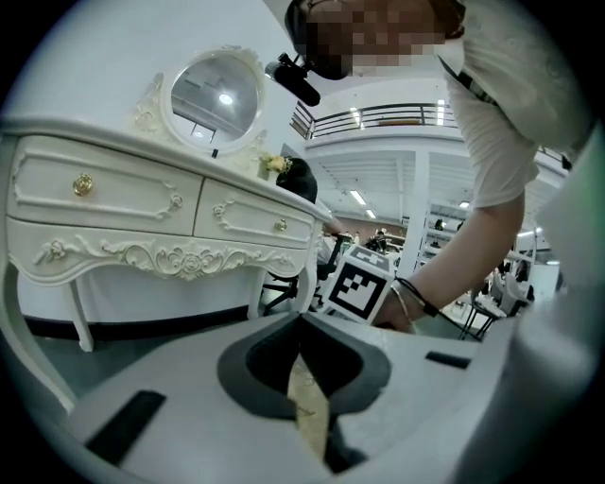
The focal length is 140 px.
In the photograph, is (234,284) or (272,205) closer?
(272,205)

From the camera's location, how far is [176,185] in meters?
0.192

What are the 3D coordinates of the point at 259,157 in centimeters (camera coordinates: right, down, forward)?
(-24.0, -46.0, 69.3)

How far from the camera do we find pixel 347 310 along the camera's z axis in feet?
0.498

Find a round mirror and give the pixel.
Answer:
(215, 95)

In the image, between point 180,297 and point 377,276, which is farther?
point 180,297

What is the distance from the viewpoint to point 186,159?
180 mm

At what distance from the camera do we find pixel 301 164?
84.8cm

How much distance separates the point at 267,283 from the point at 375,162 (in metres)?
3.464

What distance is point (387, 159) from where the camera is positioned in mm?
2646

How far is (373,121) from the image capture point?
98.29 inches

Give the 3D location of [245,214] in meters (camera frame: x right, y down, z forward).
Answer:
(-0.134, -0.063, 0.311)

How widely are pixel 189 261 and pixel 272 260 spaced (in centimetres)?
21.1

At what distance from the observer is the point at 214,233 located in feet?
0.890

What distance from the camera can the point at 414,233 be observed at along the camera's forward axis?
174.8cm

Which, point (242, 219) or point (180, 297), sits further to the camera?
point (180, 297)

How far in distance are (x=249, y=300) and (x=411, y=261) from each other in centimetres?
209.5

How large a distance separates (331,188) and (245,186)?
513.4 centimetres
